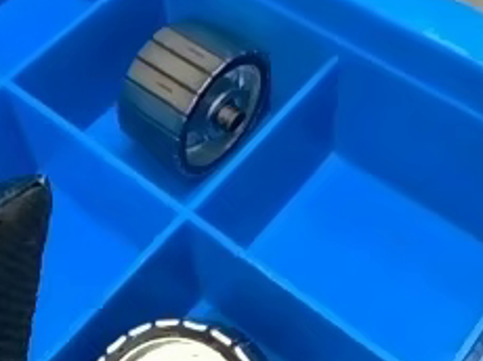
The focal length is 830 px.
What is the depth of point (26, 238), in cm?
9.5
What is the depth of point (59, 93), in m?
0.21
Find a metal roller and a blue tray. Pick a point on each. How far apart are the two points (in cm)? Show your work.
Metal roller: pixel (198, 85), depth ~ 19.1 cm
Blue tray: pixel (393, 221), depth ~ 20.9 cm
Offset across the image ~ 6.0 cm
Depth offset = 20.9 - 19.1 = 1.8 cm
Distance = sqrt(offset across the image**2 + depth offset**2) = sqrt(6.0**2 + 1.8**2) = 6.3 cm
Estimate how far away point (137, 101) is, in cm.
19.9
